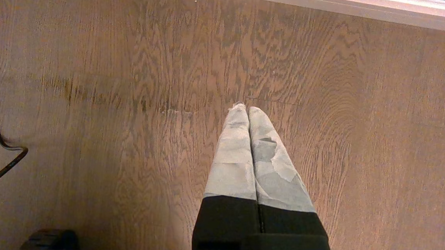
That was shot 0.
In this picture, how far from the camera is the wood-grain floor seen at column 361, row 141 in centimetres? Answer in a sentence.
From the lens, the wood-grain floor seen at column 361, row 141 is about 58.0 cm away.
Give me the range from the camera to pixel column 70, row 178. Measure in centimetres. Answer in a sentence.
The camera sees pixel column 70, row 178 at a depth of 56.4 cm.
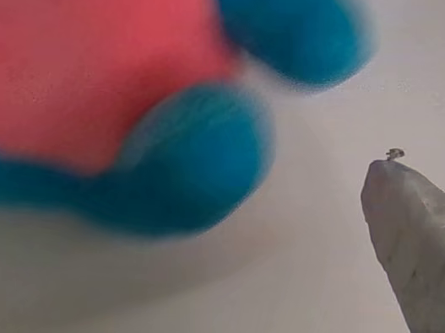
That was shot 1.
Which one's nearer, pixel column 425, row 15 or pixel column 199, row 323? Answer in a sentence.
Between pixel column 425, row 15 and pixel column 199, row 323, the one closer to the camera is pixel column 199, row 323.
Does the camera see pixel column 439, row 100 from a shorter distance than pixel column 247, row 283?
No
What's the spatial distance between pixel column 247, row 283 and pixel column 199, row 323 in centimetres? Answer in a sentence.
The distance of pixel column 247, row 283 from pixel column 199, row 323 is about 2.0 cm.
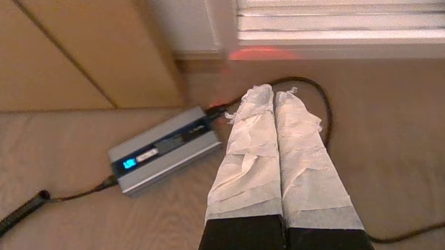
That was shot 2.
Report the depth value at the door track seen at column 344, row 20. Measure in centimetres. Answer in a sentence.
In this image, the depth of the door track seen at column 344, row 20 is roughly 76.8 cm.
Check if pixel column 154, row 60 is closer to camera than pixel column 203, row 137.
Yes
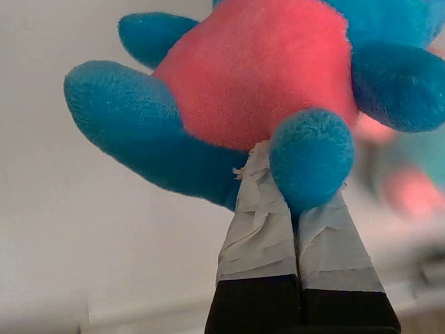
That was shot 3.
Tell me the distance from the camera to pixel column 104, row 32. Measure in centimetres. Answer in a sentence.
The z-distance from the camera to pixel column 104, row 32 is 40.7 cm.
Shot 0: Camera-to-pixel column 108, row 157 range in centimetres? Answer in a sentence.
Pixel column 108, row 157 sits 56.4 cm from the camera.
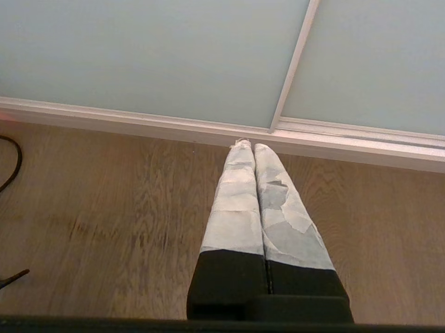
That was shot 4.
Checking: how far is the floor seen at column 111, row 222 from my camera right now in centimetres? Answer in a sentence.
Measured from the camera, the floor seen at column 111, row 222 is 70.6 cm away.
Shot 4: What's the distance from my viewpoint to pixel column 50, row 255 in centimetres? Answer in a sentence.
The distance from the camera to pixel column 50, row 255 is 66.9 cm.
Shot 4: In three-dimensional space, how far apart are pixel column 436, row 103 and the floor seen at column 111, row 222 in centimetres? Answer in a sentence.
The vector from pixel column 436, row 103 to the floor seen at column 111, row 222 has a length of 74.6 cm.
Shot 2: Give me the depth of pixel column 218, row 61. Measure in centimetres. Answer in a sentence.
Pixel column 218, row 61 appears at a camera distance of 82.3 cm.
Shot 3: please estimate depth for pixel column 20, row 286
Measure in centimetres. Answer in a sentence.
The estimated depth of pixel column 20, row 286 from the camera is 28.9 cm.
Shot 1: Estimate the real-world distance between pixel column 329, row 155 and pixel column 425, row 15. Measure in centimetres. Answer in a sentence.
Pixel column 425, row 15 lies at a distance from pixel column 329, row 155 of about 7.4 cm.
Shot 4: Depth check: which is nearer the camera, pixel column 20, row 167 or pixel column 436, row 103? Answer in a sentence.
Depth-wise, of pixel column 20, row 167 and pixel column 436, row 103, the nearer is pixel column 436, row 103.
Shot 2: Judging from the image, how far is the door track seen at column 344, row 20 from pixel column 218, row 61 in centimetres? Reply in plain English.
Straight-line distance, the door track seen at column 344, row 20 to pixel column 218, row 61: 29.6 cm.
